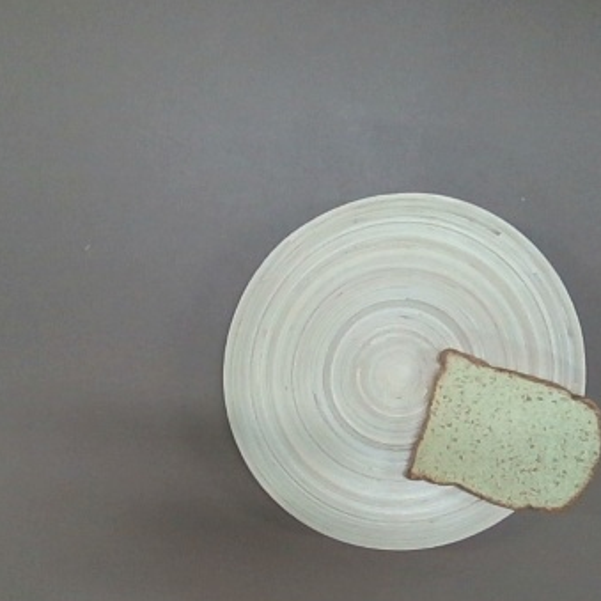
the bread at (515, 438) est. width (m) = 0.14
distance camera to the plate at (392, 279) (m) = 0.57
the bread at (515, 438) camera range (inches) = 22
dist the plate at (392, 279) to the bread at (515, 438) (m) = 0.16
